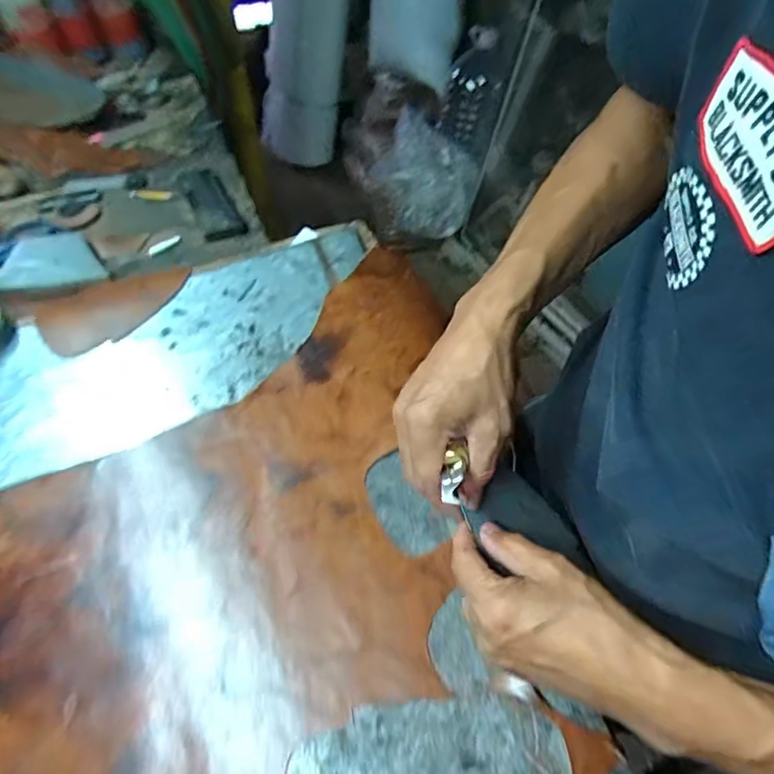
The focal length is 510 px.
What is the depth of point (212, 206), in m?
0.680
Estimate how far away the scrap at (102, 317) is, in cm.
57.4
